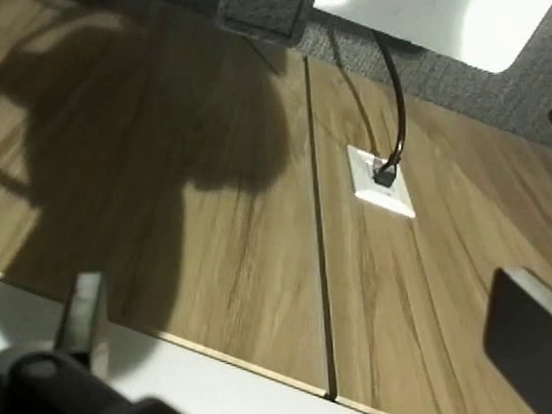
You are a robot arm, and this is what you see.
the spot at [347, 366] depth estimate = 64.7 centimetres
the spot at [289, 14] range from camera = 40.0 centimetres
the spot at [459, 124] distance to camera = 130.3 centimetres
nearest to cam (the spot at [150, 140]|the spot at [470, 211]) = the spot at [150, 140]
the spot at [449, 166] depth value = 112.9 centimetres
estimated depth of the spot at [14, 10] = 104.4 centimetres
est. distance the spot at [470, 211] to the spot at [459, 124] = 32.3 centimetres
